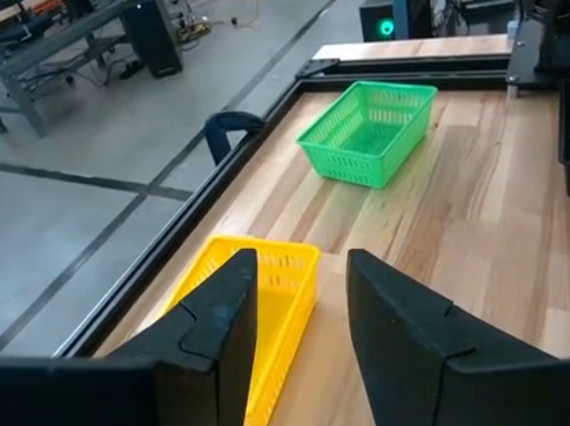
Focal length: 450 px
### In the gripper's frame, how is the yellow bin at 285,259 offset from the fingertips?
right 6 mm; down 134 mm; forward 257 mm

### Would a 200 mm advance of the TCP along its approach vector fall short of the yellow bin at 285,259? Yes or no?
yes

